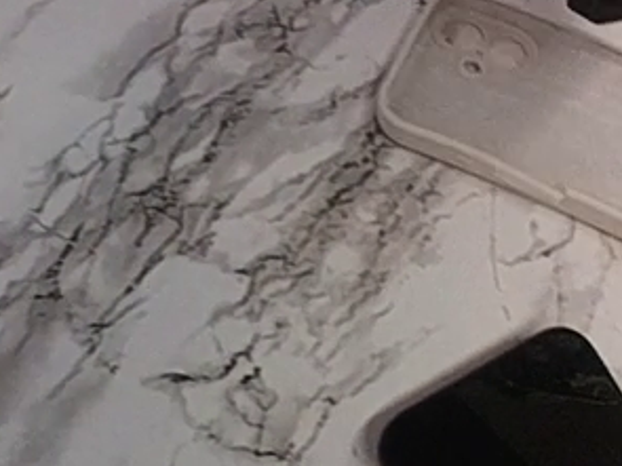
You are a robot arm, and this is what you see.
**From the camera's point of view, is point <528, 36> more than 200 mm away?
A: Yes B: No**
A

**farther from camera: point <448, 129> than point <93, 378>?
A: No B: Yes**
B

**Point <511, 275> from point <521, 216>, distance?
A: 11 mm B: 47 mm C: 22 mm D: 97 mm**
C

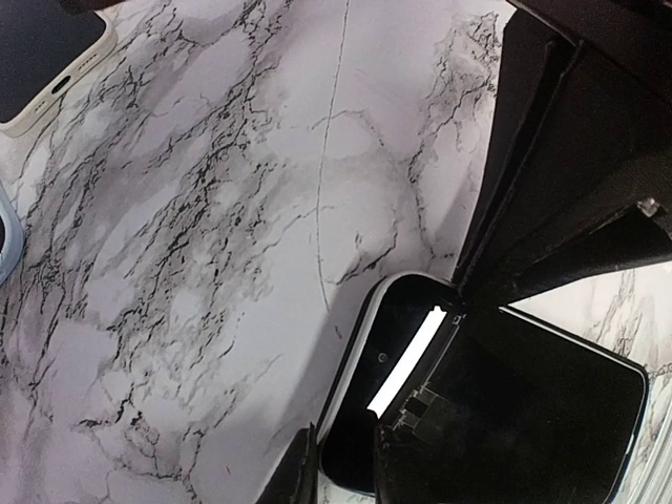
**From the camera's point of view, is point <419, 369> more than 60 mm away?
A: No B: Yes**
B

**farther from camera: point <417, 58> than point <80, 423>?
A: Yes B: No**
A

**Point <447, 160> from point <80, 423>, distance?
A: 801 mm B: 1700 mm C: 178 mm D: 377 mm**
C

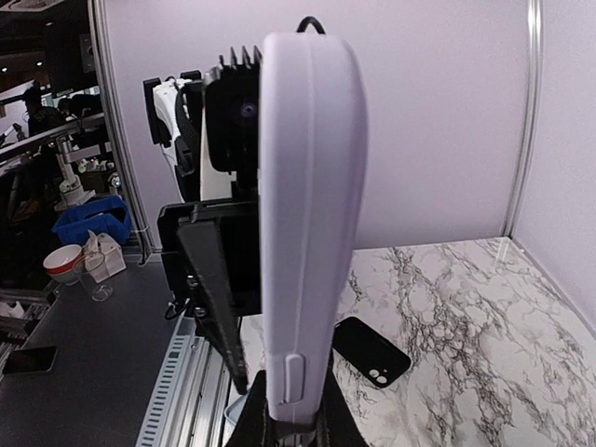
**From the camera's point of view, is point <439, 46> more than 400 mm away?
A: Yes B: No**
A

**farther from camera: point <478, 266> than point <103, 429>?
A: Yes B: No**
A

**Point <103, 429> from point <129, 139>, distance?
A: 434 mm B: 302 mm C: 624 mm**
C

